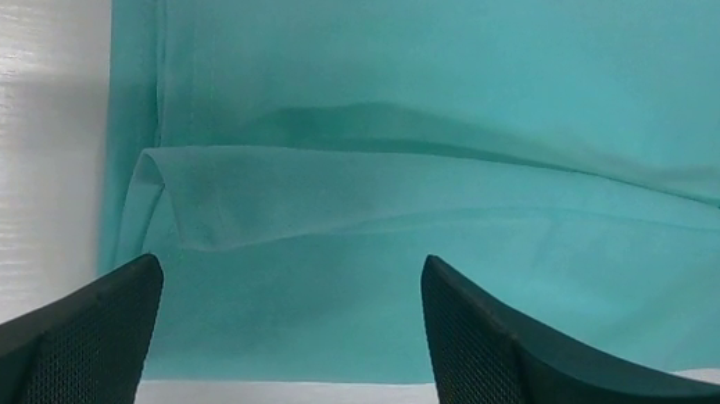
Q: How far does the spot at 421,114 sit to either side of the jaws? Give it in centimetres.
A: right: 4.9
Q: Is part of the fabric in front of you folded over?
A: Yes, part of the fabric is folded over on itself.
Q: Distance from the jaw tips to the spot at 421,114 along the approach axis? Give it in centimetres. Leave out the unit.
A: 8.2
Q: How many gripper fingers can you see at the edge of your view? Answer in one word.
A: Two
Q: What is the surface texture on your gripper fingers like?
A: They have a fine, ridged or mesh-like texture.
